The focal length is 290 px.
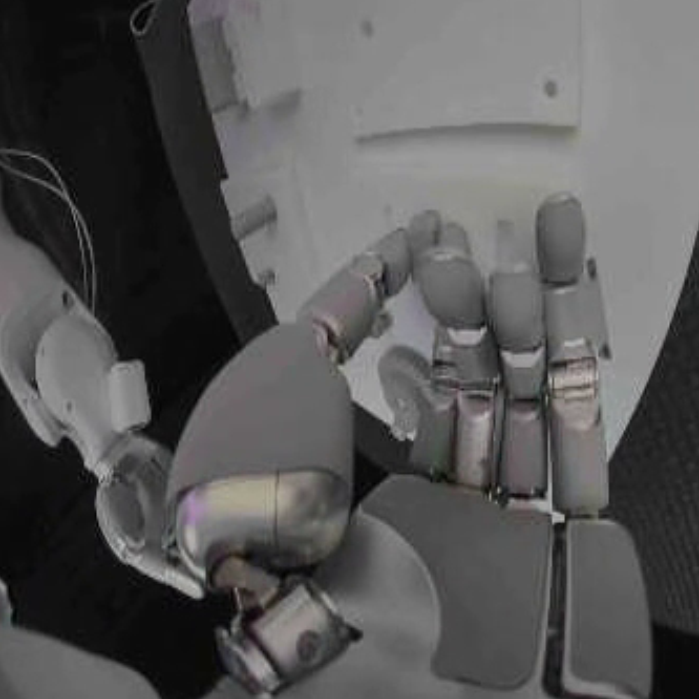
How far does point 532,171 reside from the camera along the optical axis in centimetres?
8.5

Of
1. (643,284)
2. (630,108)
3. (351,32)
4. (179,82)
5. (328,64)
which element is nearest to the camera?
(630,108)

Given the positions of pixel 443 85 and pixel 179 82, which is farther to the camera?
pixel 179 82

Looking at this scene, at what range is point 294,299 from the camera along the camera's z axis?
284 millimetres

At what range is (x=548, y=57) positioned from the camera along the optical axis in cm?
5.5

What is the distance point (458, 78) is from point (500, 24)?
2.4cm

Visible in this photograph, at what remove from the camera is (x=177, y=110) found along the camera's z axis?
1.113 feet

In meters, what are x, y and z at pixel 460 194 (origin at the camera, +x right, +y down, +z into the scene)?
(0.046, -0.053, 0.106)

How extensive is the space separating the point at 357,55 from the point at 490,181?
8.0 cm

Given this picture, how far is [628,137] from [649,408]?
109 mm

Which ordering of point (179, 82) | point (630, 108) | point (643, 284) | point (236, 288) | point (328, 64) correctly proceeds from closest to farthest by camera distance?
point (630, 108) → point (643, 284) → point (328, 64) → point (179, 82) → point (236, 288)

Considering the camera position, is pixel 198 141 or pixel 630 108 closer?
pixel 630 108

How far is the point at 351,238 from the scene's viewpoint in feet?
0.587

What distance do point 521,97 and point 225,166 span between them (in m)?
0.315

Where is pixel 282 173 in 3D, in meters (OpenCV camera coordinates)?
(-0.053, -0.102, 0.192)

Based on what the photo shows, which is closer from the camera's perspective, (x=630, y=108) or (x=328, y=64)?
(x=630, y=108)

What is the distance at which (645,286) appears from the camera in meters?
0.069

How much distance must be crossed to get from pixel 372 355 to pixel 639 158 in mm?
212

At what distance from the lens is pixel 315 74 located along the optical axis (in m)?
0.134

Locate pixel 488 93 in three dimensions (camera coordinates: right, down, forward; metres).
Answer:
(0.047, -0.074, 0.077)

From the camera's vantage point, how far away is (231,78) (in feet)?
0.562

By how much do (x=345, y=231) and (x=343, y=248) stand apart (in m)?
0.013

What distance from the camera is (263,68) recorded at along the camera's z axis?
13.9 cm
